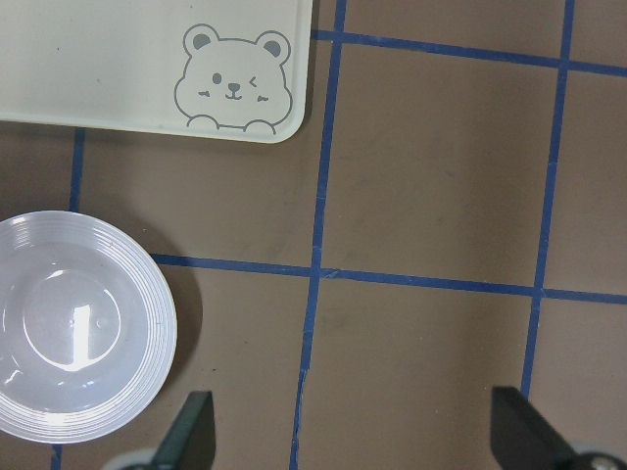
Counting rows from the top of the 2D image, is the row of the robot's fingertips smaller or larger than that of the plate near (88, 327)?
larger
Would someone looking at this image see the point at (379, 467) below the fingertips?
yes
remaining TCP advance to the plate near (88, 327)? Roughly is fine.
~290 mm
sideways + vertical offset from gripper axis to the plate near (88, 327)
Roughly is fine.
left 241 mm, down 68 mm
